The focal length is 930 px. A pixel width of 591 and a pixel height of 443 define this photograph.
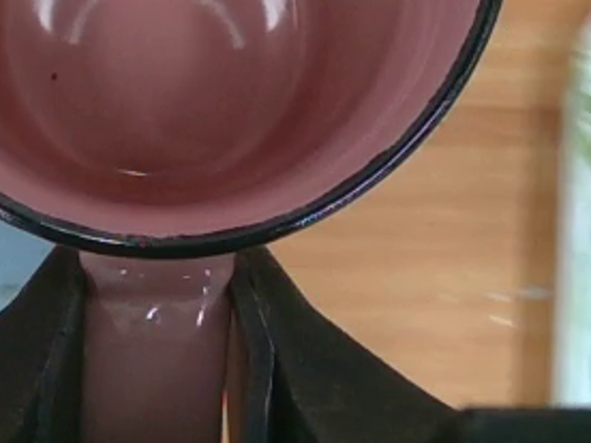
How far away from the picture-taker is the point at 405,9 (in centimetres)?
12.7

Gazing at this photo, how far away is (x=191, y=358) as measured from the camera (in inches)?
4.74

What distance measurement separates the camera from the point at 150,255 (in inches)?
4.26

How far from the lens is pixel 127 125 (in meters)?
0.144

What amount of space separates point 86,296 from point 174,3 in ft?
0.179

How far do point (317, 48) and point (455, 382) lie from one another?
186 millimetres

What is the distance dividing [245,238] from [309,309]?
11mm

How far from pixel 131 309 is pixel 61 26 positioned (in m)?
0.050

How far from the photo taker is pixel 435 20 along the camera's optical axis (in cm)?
12.0

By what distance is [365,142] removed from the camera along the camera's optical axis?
0.118 meters

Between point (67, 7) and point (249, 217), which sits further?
point (67, 7)

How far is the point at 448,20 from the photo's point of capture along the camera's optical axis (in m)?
0.117

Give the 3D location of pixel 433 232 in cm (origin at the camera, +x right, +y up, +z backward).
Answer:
(4.3, -0.3, -30.8)

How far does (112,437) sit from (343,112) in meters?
0.054

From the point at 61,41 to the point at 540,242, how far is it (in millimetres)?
208

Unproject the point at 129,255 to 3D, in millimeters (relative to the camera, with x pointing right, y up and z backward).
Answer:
(-20, -4, -108)

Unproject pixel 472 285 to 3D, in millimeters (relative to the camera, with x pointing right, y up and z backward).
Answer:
(55, -20, -309)

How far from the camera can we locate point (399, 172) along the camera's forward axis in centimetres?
30.7

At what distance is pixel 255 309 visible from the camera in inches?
4.31
